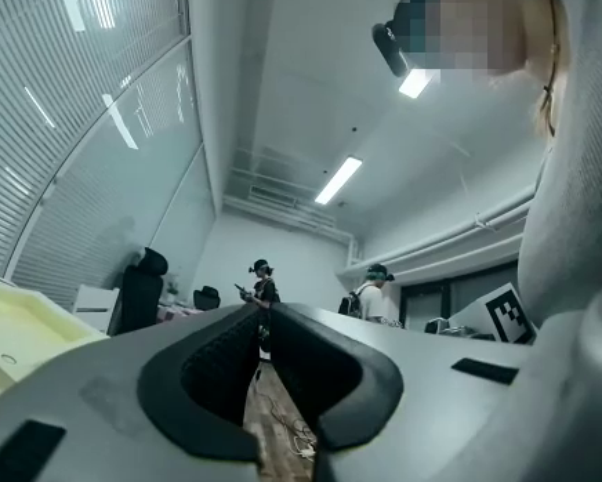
Measured from the camera, pixel (305, 224) is 13.4 feet away.
The distance from the camera to pixel (308, 218) is 13.2 feet.
The distance between the lens and pixel (107, 223) is 2.7 feet.
In this image, the depth of pixel (195, 188) is roughly 6.8 feet.
Between pixel (387, 221) and pixel (113, 286), the one that comes first in depth is pixel (113, 286).
The camera's distance to pixel (205, 253) comes out to 11.3 feet.
